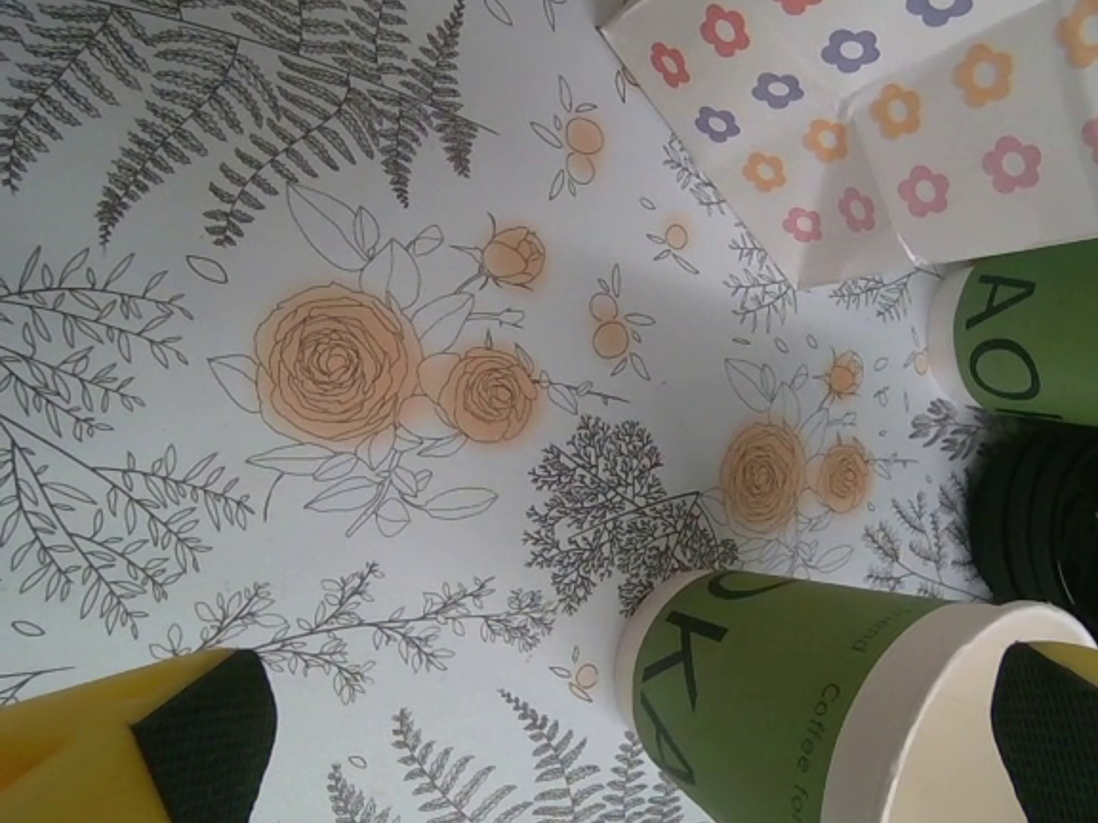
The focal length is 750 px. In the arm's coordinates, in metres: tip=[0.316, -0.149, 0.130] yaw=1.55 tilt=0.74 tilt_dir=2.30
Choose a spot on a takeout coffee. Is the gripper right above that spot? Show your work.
Takeout coffee: at (839, 713)
Spot straight below the gripper: (376, 553)
Offset right in the image: about 0.067 m
Offset up in the image: about -0.027 m
Image right, in the arm's axes = (cos(yaw), sin(yaw)) = (cos(1.55), sin(1.55)) = (0.021, 1.000)
Image up, in the arm's axes = (-sin(yaw), cos(yaw)) = (-1.000, 0.021)
Move = offset right * image right + offset up * image up = 0.067 * (0.021, 1.000) + (-0.027) * (-1.000, 0.021) = (0.028, 0.066) m
Target = tip + move = (0.316, -0.149) + (0.028, 0.066) = (0.344, -0.083) m
Length of the move = sqrt(0.028^2 + 0.066^2) = 0.072 m
Lined up (within 0.02 m)? 0.072 >= 0.02, so no
